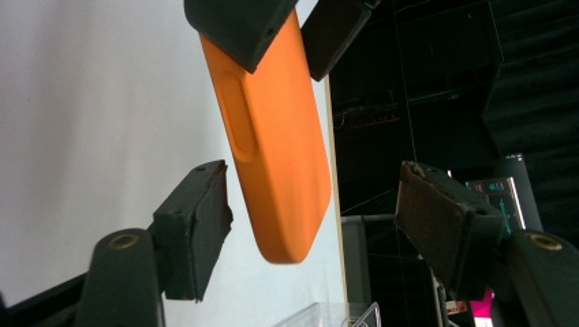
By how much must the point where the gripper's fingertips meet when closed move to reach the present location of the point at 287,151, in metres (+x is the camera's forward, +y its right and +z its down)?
(-0.011, -0.009, -0.010)

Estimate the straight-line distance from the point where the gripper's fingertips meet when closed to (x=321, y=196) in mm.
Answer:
25

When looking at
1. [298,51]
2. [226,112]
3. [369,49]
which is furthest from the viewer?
[369,49]

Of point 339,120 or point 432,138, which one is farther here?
point 339,120

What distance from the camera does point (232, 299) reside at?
232 millimetres

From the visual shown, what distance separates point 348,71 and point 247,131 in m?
1.625

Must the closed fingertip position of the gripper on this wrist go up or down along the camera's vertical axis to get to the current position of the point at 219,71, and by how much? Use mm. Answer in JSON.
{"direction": "up", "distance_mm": 31}

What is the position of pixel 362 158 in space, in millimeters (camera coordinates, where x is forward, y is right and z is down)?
(1916, 475, -26)

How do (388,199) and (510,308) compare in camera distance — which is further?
(388,199)

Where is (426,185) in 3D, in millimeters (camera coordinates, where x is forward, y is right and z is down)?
(83, 39, 6)

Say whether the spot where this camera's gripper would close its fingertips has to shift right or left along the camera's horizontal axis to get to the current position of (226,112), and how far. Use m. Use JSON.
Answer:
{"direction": "left", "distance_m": 0.026}

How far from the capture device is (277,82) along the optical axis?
0.102m

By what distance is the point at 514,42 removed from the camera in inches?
75.95

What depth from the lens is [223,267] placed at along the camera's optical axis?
0.228 metres

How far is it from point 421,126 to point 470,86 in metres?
0.375

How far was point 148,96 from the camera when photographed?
0.623 ft

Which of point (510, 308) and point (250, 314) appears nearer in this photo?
point (510, 308)

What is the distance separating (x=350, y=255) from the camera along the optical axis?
1741 millimetres

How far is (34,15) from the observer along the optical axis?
0.139 m

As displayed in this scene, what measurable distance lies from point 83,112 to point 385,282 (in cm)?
192.1

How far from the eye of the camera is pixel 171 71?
0.694 feet

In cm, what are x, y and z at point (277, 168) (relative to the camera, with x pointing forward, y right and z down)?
(9.2, -0.3, 0.2)

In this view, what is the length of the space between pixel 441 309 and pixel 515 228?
1.746 ft

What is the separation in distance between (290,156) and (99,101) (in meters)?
0.122

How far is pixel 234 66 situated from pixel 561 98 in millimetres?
2390

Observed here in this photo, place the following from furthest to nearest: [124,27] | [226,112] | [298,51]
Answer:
[124,27] → [298,51] → [226,112]

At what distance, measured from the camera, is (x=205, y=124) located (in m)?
0.236
